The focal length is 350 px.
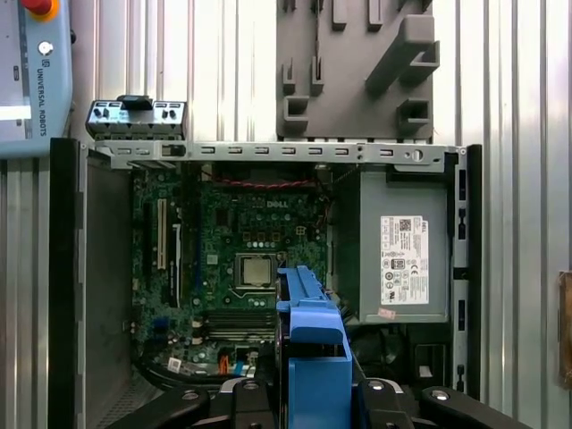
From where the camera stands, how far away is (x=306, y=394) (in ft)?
0.37

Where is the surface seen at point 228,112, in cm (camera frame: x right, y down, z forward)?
(-7.5, -13.9, 46.0)

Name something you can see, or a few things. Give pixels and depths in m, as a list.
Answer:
- motherboard (233, 241): 0.442 m
- fixture plate (357, 63): 0.460 m
- disk (312, 340): 0.115 m
- power supply (402, 259): 0.309 m

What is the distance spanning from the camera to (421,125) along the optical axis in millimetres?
435

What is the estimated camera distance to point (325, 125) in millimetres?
458

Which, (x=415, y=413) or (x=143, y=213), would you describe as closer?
(x=415, y=413)

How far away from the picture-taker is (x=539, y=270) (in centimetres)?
47.5

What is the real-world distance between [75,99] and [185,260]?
0.868ft

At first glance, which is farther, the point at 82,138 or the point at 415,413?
the point at 82,138

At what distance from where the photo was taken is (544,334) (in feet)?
1.56

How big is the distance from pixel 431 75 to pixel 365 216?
0.28 meters

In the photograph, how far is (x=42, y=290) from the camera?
1.486ft

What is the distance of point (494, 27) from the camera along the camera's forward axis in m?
0.47

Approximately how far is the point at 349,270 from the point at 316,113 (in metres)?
0.21

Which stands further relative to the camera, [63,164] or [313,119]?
[313,119]

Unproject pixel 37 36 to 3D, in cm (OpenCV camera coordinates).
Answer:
(-29.4, -21.7, 41.4)

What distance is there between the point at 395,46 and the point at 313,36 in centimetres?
14.9

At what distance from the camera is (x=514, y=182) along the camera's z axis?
1.556ft
